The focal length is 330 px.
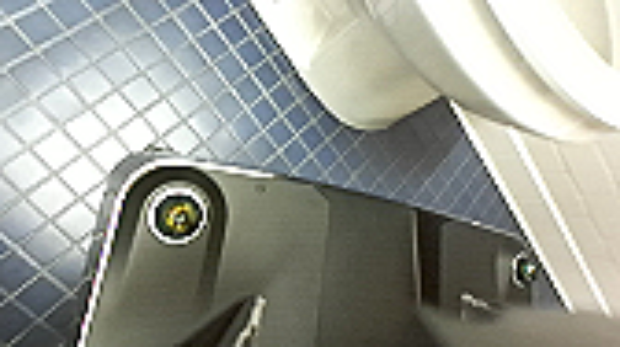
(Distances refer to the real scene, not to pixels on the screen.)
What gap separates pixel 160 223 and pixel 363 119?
1.668 feet

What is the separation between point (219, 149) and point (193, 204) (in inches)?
11.91

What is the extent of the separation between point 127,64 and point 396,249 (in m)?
0.530

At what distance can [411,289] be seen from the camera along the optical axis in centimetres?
48.6

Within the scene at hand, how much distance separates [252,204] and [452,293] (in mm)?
318

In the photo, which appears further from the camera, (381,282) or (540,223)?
(540,223)

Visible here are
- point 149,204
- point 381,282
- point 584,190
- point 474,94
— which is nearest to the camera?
point 149,204

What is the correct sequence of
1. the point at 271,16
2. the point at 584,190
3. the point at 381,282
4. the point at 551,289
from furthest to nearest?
the point at 551,289
the point at 584,190
the point at 271,16
the point at 381,282

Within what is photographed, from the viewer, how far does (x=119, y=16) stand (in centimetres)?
54.6

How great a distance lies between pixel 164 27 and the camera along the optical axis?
572mm

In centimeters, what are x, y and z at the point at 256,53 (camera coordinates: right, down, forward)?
(-9.5, -25.0, 63.8)

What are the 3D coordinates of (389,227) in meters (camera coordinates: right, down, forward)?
(0.127, 0.067, 0.500)

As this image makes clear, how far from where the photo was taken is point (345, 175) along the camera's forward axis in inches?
28.78

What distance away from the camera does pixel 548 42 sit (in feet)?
1.027

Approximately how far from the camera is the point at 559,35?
0.317 m

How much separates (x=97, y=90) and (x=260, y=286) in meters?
0.431

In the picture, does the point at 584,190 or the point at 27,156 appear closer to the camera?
the point at 27,156

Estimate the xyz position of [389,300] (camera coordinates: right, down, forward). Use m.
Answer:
(0.117, 0.166, 0.462)

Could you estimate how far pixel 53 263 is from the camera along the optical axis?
507mm

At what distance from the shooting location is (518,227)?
3.292 ft

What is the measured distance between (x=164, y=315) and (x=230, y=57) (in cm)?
47.4

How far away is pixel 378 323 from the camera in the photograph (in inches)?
17.51

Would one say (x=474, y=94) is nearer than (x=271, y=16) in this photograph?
Yes
